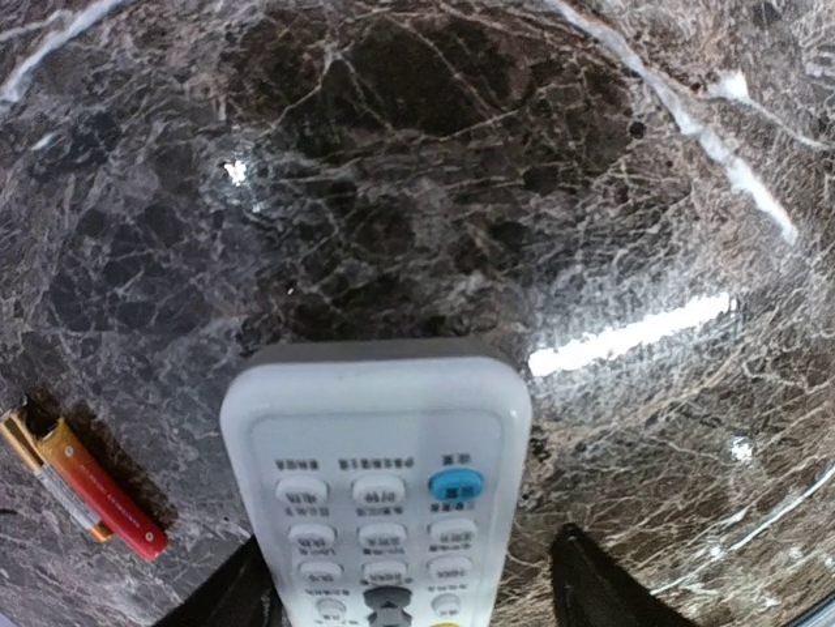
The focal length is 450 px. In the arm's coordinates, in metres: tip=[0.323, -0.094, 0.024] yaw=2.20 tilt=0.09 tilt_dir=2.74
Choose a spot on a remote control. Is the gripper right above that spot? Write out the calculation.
Remote control: pixel (380, 457)
Where the gripper would land: (417, 552)
Gap right in the picture ≈ -0.006 m
Gap up in the picture ≈ 0.041 m
Picture right, in the arm's axes = (cos(yaw), sin(yaw)) = (cos(2.20), sin(2.20)) = (-0.589, 0.808)
Picture up, in the arm's axes = (-sin(yaw), cos(yaw)) = (-0.808, -0.589)
Move = gap right * picture right + gap up * picture up = -0.006 * (-0.589, 0.808) + 0.041 * (-0.808, -0.589) = (-0.030, -0.029) m
New position = tip + move = (0.323, -0.094) + (-0.030, -0.029) = (0.293, -0.123) m
Length of the move = sqrt((-0.030)^2 + (-0.029)^2) = 0.042 m
Lined up (within 0.02 m)? 0.042 >= 0.02, so no
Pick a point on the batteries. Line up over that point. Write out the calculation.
Batteries: pixel (91, 490)
Where the gripper would land: (417, 552)
Gap right in the picture ≈ -0.080 m
Gap up in the picture ≈ 0.015 m
Picture right, in the arm's axes = (cos(yaw), sin(yaw)) = (cos(2.20), sin(2.20)) = (-0.589, 0.808)
Picture up, in the arm's axes = (-sin(yaw), cos(yaw)) = (-0.808, -0.589)
Move = gap right * picture right + gap up * picture up = -0.080 * (-0.589, 0.808) + 0.015 * (-0.808, -0.589) = (0.035, -0.073) m
New position = tip + move = (0.323, -0.094) + (0.035, -0.073) = (0.358, -0.167) m
Length of the move = sqrt(0.035^2 + (-0.073)^2) = 0.081 m
Lined up before the move (within 0.02 m)? 0.081 >= 0.02, so no
